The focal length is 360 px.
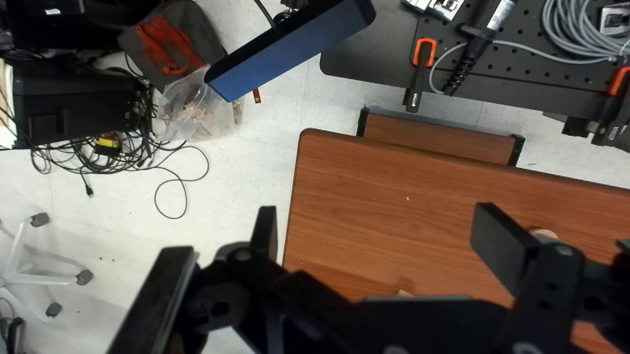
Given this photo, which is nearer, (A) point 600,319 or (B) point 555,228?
(A) point 600,319

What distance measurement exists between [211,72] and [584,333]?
0.729m

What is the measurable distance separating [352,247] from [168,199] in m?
1.286

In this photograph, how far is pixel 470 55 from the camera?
20.48 inches

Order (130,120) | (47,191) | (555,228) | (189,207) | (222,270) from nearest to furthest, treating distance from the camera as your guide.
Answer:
1. (222,270)
2. (555,228)
3. (130,120)
4. (189,207)
5. (47,191)

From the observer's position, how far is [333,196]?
61.9 centimetres

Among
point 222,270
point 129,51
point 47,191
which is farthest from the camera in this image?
point 47,191

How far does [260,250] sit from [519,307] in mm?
76

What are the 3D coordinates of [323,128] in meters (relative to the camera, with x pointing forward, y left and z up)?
(1.400, -0.034, 0.189)

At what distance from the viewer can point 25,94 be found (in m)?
1.026

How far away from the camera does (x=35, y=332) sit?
2.261 metres

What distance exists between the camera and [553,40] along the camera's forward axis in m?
0.502

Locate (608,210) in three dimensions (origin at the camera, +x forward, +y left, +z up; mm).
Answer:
(532, -432, -49)

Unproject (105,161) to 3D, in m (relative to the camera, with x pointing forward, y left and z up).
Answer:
(1.686, 0.976, 0.075)

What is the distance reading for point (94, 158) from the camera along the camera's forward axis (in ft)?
5.575

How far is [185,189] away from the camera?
1643mm

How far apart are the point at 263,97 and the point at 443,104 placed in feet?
2.221

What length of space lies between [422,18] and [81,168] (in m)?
1.771

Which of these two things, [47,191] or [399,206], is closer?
[399,206]

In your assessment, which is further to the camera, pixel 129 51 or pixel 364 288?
pixel 129 51

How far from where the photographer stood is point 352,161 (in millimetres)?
594

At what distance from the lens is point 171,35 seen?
120.6cm

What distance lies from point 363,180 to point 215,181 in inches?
44.17
